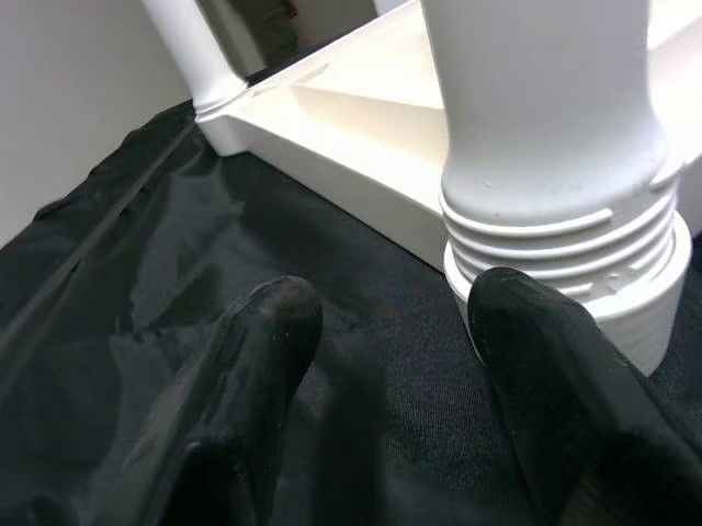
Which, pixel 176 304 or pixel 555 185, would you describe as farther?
pixel 176 304

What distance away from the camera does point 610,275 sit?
0.088 meters

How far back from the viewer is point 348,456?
12.8 centimetres

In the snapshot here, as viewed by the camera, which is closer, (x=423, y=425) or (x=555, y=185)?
(x=555, y=185)

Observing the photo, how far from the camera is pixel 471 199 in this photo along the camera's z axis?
3.67 inches

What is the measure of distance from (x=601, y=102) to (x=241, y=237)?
8.62 inches

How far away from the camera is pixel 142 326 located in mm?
223

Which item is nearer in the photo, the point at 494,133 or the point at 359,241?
the point at 494,133

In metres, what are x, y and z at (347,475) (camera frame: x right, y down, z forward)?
(-0.002, 0.059, 0.124)

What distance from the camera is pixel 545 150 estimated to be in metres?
0.079

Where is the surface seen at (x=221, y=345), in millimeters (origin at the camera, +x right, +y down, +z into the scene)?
(-20, 13, 68)

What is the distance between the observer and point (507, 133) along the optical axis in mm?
80

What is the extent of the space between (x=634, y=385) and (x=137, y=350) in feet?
0.668

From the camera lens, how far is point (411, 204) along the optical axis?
0.159 m

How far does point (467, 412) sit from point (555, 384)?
6.2 cm

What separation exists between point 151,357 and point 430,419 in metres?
0.132

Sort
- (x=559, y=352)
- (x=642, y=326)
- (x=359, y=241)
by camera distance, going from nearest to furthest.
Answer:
1. (x=559, y=352)
2. (x=642, y=326)
3. (x=359, y=241)

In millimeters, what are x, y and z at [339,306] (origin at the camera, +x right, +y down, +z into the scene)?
(-6, 17, 179)

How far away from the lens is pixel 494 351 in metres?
0.086

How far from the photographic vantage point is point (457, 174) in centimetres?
9.5

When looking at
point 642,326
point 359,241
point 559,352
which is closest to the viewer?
point 559,352

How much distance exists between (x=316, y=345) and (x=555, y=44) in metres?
0.071

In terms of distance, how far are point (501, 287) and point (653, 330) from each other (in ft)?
0.134
